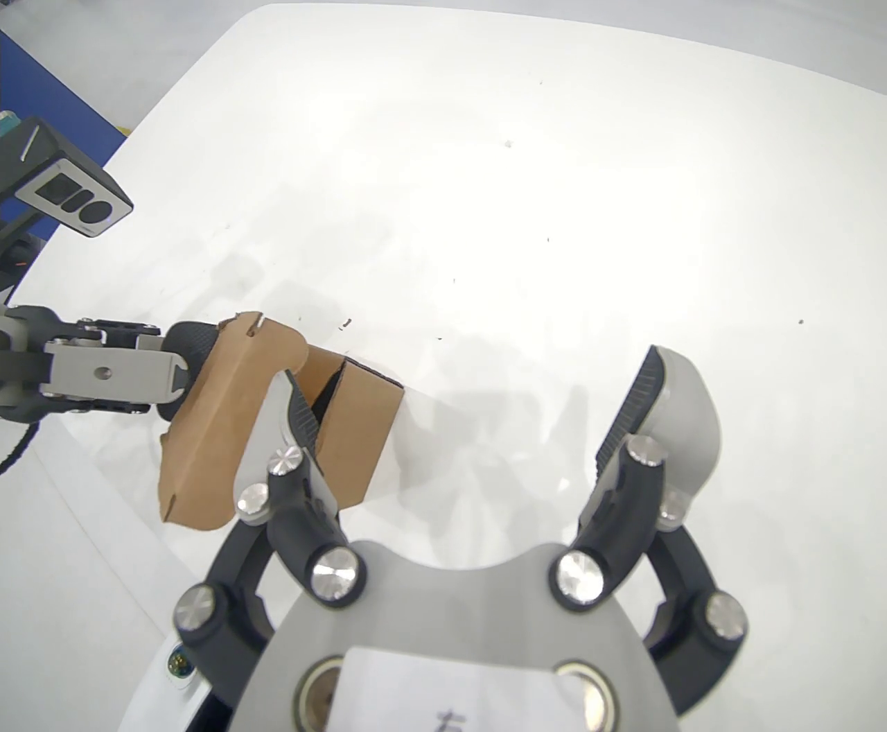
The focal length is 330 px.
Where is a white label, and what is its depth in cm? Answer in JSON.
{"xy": [383, 690], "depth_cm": 4.3}
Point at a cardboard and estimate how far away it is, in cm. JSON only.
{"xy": [349, 428], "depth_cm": 18.6}
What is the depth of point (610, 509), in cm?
7.5
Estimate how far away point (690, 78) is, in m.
0.274
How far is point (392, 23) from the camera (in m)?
0.375
